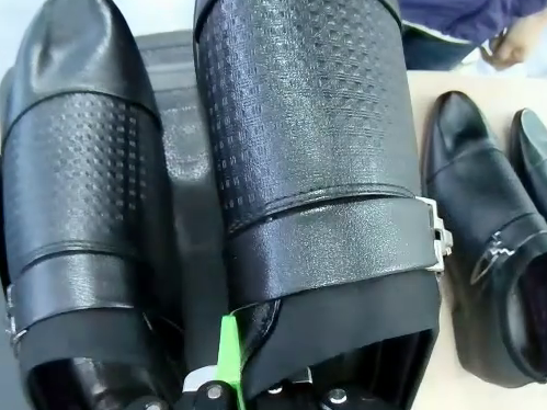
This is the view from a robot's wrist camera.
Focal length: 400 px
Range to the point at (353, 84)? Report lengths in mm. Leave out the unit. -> 107
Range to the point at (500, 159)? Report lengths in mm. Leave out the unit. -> 315
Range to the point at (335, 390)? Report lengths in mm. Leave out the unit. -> 100
